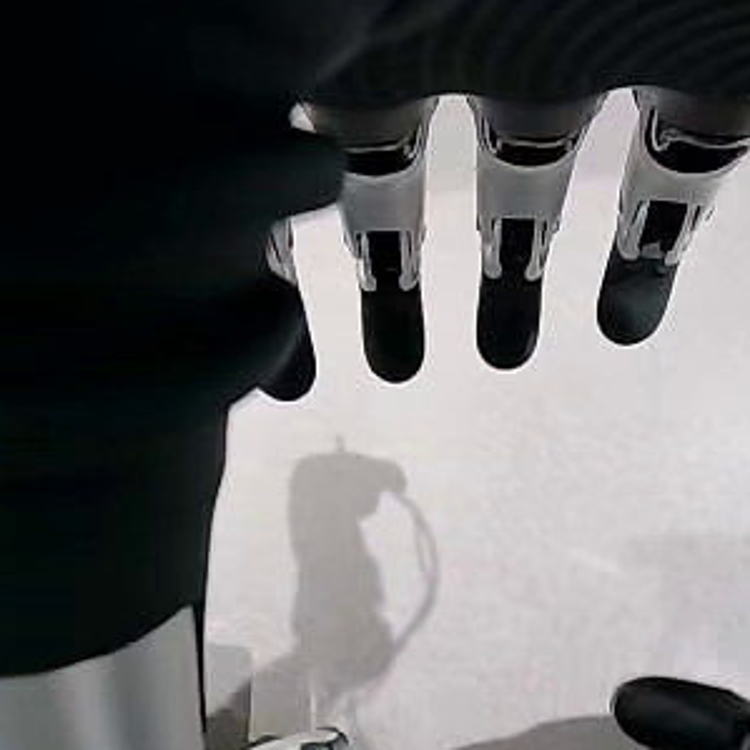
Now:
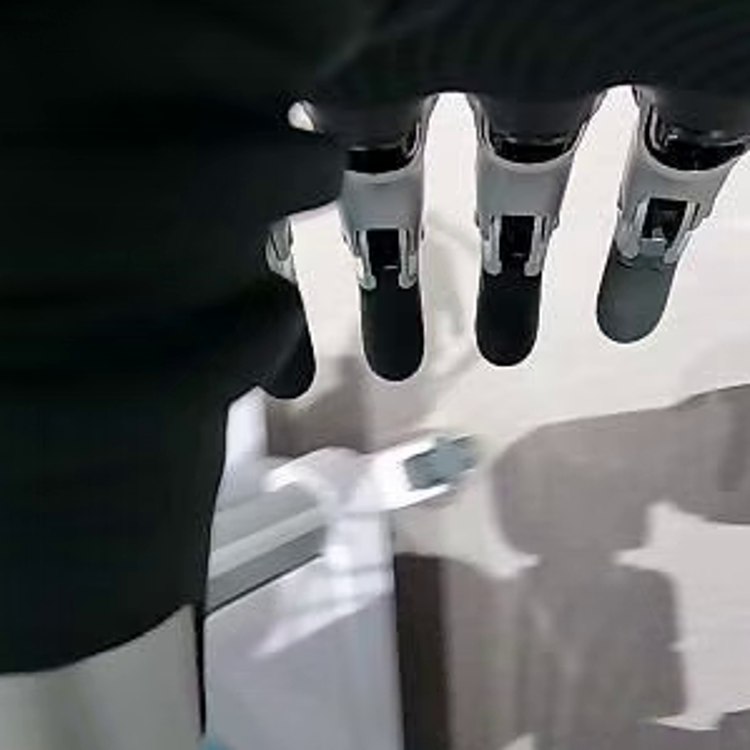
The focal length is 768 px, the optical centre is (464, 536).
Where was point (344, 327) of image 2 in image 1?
[233, 633]
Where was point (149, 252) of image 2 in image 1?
on the gripper
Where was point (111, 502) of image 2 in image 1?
on the gripper
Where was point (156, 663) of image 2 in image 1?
on the gripper
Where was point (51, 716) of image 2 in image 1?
on the gripper
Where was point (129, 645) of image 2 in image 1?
on the gripper
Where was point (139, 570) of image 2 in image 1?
on the gripper
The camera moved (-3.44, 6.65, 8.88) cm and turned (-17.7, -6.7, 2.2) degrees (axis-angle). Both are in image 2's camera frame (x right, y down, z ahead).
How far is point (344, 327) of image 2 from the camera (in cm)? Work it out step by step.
In image 1: (233, 633)
Lens distortion: small
Without the rotation = (233, 633) rotated by (17.7, 6.7, -2.2) degrees = (327, 401)
Parallax in y = 401 - 327 = 74 px
Pixels from centre = 401 - 536 = -135 px
Depth = (focal length · move down - pixels from centre · move ahead) / parallax = (768 · 6.65 - (-135) · 8.88) / 74 = (5107.2 - (-1198.8)) / 74 = 6306 / 74 = 85.2 cm
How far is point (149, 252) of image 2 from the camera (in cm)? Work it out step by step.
In image 1: it moves with the camera, so can't triangulate
Estimated depth ≈ 4.7 cm
